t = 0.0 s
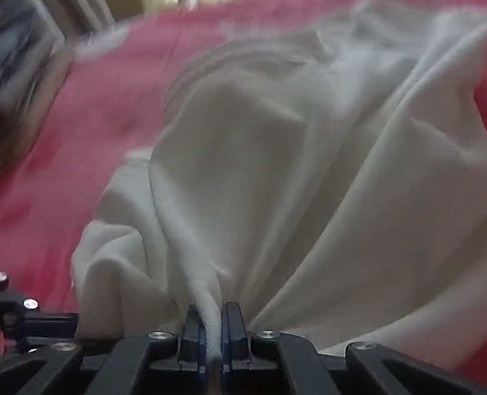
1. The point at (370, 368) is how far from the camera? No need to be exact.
8 cm.
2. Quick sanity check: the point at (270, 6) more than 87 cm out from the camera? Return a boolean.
False
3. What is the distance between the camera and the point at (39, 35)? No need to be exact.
61 cm.
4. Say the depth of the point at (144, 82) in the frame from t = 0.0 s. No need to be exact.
55 cm.
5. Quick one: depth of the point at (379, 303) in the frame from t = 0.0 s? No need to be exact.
16 cm.
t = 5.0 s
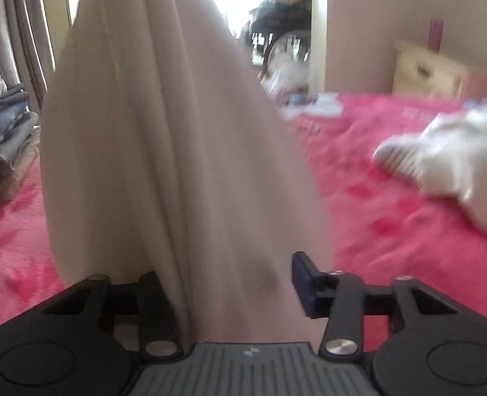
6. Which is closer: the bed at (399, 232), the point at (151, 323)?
The point at (151, 323).
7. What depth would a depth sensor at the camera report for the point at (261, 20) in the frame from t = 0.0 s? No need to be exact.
58 cm.
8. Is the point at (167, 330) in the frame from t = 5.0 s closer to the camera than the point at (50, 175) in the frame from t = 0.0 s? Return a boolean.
True
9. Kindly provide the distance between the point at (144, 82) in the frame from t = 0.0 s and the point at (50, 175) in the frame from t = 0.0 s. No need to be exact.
17 cm.
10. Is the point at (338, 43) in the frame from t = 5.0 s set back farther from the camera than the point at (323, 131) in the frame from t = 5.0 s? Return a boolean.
True
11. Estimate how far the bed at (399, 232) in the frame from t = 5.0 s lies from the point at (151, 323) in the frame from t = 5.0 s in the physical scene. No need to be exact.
37 cm.
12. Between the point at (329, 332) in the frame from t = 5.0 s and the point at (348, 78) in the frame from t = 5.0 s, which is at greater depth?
The point at (348, 78) in the frame from t = 5.0 s.
